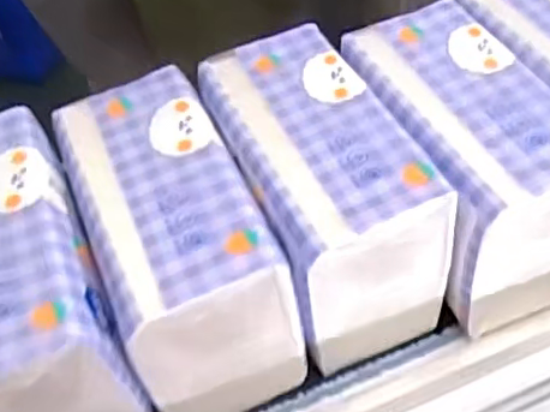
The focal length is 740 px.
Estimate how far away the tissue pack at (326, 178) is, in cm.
32.0
